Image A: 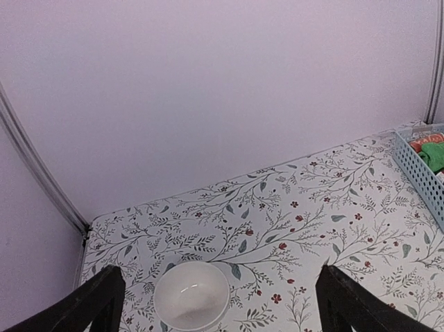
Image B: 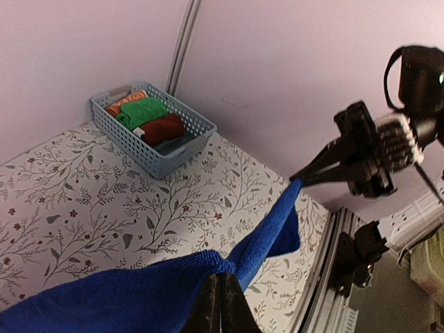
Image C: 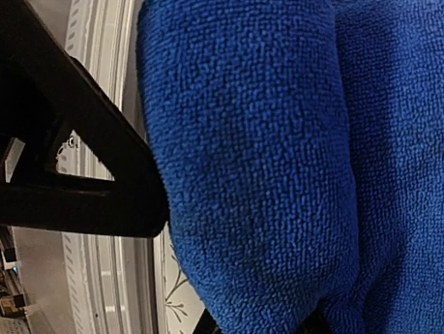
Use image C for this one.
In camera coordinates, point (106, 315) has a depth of 10 inches.
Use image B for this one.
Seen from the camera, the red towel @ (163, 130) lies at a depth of 23 inches.
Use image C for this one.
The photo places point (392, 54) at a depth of 3 inches.
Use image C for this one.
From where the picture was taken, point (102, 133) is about 3 inches away.
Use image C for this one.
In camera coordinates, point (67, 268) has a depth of 12 inches.
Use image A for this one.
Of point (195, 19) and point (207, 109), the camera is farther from point (207, 109).
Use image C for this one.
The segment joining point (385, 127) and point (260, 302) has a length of 2 inches.
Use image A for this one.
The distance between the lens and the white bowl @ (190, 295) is 14 inches.
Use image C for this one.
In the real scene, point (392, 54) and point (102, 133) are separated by 3 inches, point to point.
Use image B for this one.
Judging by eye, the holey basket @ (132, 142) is 20 inches from the camera.
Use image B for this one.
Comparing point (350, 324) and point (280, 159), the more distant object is point (280, 159).
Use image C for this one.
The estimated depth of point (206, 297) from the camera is 3 inches.
